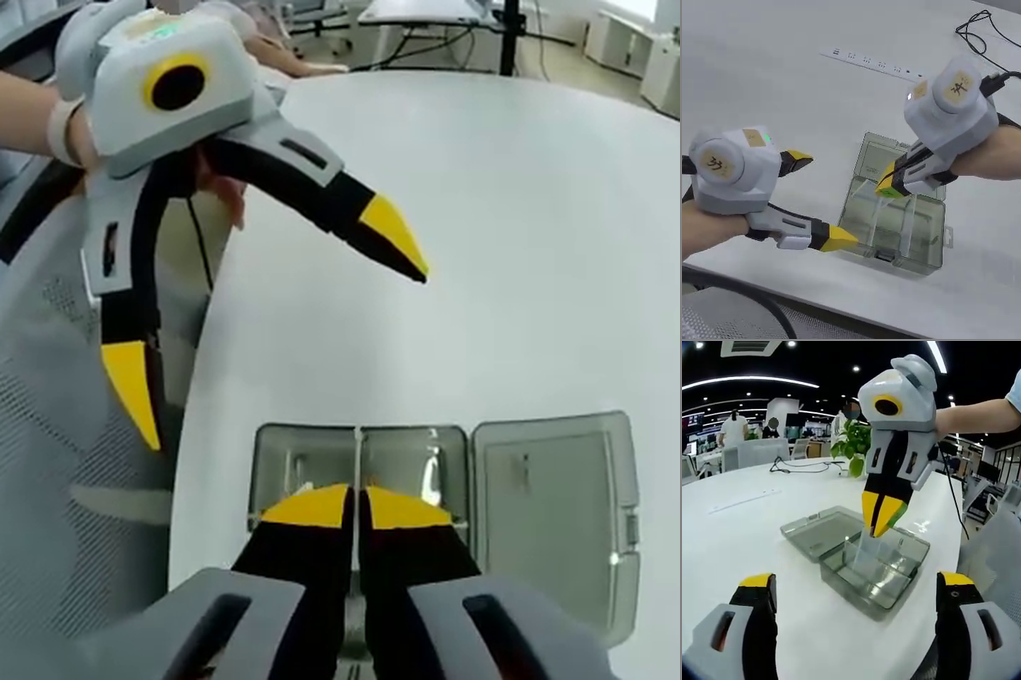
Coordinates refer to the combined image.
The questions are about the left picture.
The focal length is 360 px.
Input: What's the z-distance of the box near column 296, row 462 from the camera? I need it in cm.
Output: 22.3
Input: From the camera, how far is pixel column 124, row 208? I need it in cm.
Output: 12.9
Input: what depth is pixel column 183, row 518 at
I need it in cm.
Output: 21.1
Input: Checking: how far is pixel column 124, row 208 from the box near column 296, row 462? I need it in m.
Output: 0.180
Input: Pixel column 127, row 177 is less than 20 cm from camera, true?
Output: Yes
